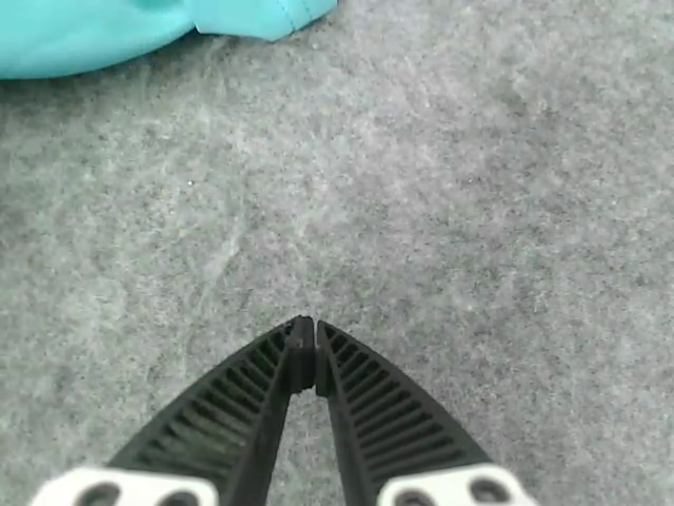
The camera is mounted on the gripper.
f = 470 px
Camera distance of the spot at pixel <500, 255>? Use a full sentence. Relative to the camera, the spot at pixel <500, 255> sits at a depth of 0.153 m.
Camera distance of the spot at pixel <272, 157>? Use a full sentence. Relative to the camera, the spot at pixel <272, 157> sits at a depth of 0.154 m.
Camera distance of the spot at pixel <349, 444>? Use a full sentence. Relative to the camera, the spot at pixel <349, 444> sits at a depth of 0.086 m.
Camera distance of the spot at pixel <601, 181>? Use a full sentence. Relative to the camera, the spot at pixel <601, 181> sits at a depth of 0.161 m.
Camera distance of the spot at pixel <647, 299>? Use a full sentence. Relative to the camera, the spot at pixel <647, 299> sits at a depth of 0.154 m.
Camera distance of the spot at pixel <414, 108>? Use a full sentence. Relative to the camera, the spot at pixel <414, 108> sits at a depth of 0.161 m.
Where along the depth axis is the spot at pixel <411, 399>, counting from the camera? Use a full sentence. The distance between the lens and the spot at pixel <411, 399> is 0.096 m.
